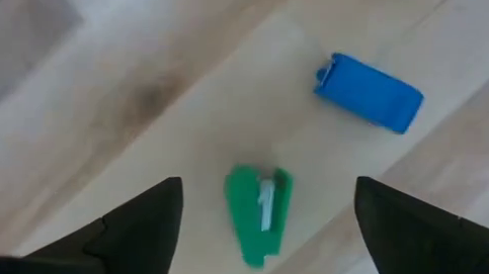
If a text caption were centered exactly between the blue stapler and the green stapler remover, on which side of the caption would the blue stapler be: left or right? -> right
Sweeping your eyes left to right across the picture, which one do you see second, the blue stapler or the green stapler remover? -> the blue stapler
